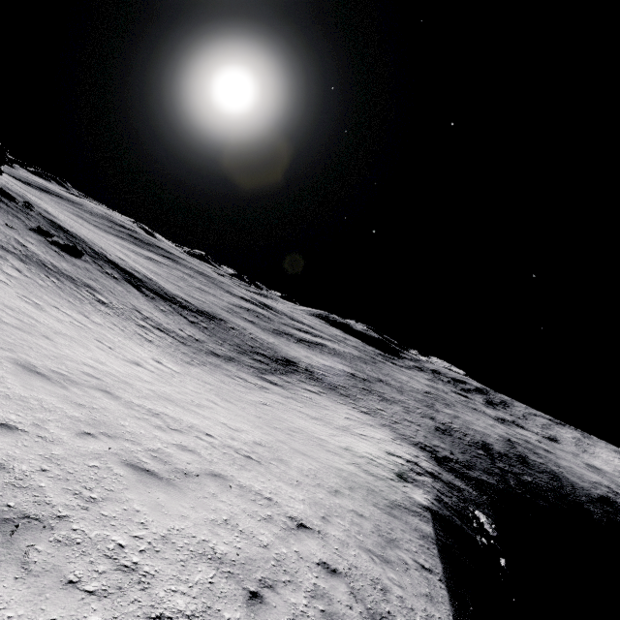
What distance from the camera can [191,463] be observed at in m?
6.99

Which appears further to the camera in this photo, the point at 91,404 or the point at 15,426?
the point at 91,404

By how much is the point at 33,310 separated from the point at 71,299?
776cm

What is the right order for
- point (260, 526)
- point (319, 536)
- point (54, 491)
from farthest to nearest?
point (319, 536) → point (260, 526) → point (54, 491)

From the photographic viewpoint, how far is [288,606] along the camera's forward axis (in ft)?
14.5

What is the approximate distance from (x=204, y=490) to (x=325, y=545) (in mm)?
2926

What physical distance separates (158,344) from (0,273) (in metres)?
9.63

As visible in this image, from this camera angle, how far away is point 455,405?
7806 cm

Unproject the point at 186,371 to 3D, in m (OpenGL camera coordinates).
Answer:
(-7.75, -3.86, -19.45)

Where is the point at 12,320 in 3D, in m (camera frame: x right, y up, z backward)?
(-9.92, -0.34, -10.32)

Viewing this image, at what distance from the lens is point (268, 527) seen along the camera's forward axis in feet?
19.9

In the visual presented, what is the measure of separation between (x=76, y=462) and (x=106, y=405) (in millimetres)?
3110

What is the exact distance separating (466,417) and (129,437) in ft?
231

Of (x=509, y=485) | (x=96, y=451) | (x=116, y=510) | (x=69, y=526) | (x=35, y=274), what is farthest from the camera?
(x=509, y=485)

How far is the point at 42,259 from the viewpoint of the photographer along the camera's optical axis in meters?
23.8

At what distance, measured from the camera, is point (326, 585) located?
5.45 m

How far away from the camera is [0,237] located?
21359 mm

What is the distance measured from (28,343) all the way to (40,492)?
7.22 meters

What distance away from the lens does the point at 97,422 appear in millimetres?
6527

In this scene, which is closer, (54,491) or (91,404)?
(54,491)

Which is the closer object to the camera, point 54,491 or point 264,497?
point 54,491

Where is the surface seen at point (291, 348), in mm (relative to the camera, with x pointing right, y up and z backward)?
(-3422, -6932, -56156)

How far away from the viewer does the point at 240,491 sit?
22.7 ft
